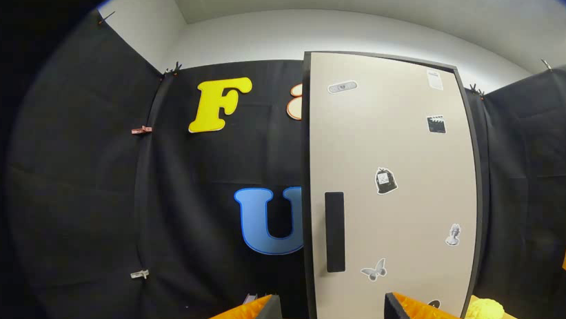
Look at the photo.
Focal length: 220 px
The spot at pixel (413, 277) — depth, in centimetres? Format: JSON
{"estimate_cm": 30.7}

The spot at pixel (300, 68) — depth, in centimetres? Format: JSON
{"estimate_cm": 100.8}

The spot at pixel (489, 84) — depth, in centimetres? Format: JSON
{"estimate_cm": 88.0}

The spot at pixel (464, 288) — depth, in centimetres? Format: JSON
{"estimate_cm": 27.1}

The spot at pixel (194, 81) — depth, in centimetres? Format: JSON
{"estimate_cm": 100.9}

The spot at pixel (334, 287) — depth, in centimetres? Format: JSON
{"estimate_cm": 33.1}

